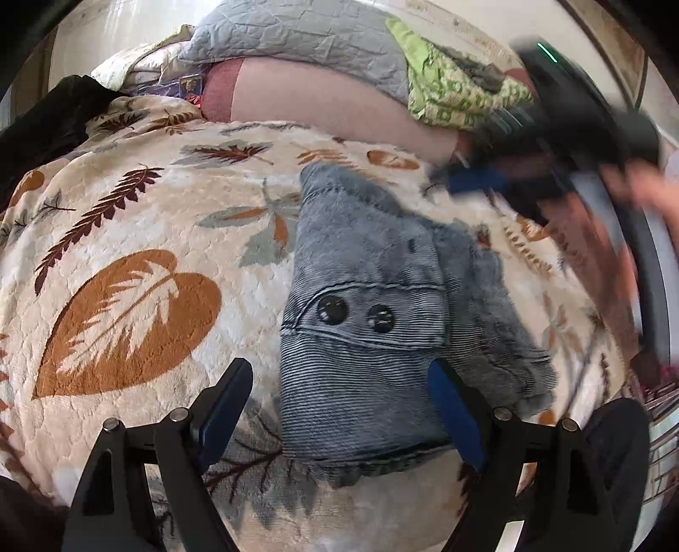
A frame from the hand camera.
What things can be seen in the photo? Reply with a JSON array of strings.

["folded denim garment", "bedspread", "grey quilted item", "green and white cloth", "pink cushioned surface", "black gripper jaws", "second gripper device", "hand"]

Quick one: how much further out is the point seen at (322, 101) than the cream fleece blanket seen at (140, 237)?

Approximately 32.5 centimeters

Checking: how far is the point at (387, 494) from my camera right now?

Approximately 11.0 centimeters

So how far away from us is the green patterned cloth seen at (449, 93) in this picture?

Approximately 42.6 centimeters

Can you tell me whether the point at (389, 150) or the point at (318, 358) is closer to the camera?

The point at (318, 358)

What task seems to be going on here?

Folding a denim garment

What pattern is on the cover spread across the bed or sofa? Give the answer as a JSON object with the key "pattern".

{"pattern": "leaves"}

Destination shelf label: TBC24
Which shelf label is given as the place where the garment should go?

The garment should go to the shelf labelled TBC24.

